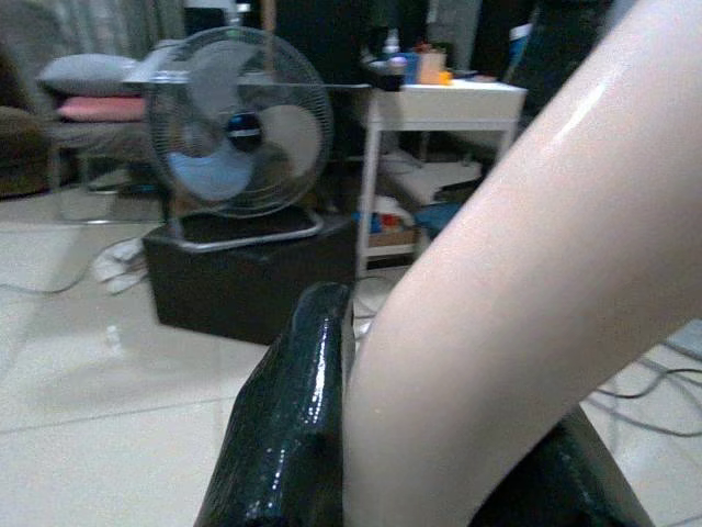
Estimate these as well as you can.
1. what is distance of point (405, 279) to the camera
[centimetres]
6.7cm, roughly.
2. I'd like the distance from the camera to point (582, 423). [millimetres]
Its depth is about 68mm.
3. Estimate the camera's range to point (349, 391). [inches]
I'd say 2.5in.
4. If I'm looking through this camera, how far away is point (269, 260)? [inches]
About 41.5in from the camera.
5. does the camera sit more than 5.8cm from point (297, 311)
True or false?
True.
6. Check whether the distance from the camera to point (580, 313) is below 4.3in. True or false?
True.
